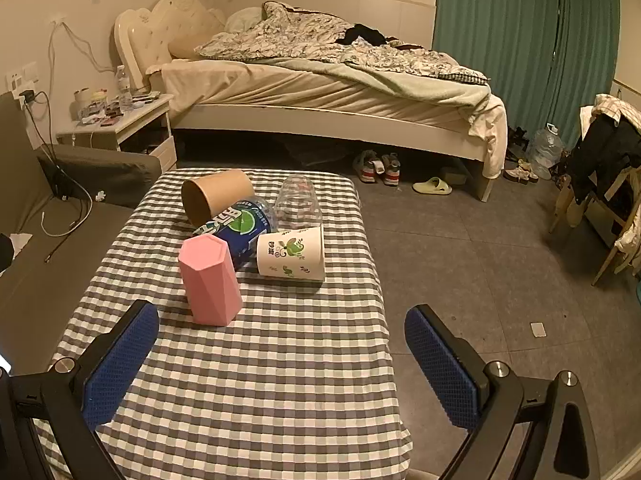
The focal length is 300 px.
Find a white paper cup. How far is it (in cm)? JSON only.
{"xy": [292, 253], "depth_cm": 34.4}
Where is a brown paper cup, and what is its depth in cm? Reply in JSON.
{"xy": [216, 193], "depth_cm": 40.7}
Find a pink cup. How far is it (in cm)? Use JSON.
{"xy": [210, 280], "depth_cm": 27.9}
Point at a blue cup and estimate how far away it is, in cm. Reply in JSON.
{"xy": [238, 229], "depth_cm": 36.6}
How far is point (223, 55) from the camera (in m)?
1.373
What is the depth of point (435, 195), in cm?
147.9
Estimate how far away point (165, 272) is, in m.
0.381
